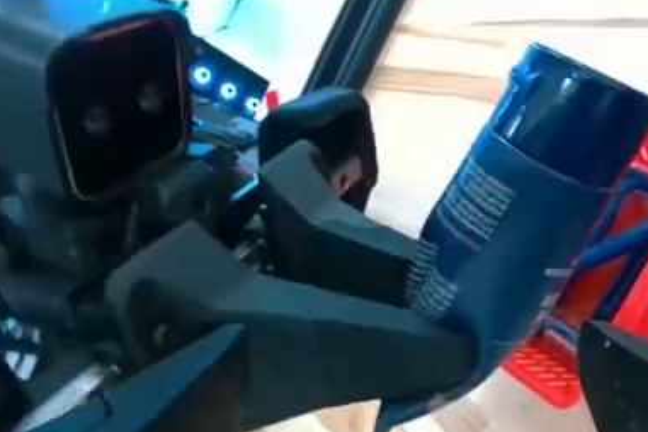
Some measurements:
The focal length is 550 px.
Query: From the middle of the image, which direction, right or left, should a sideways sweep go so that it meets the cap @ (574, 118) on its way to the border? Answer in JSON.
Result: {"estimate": "right"}
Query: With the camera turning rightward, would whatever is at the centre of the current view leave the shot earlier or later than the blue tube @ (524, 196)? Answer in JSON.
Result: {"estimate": "earlier"}
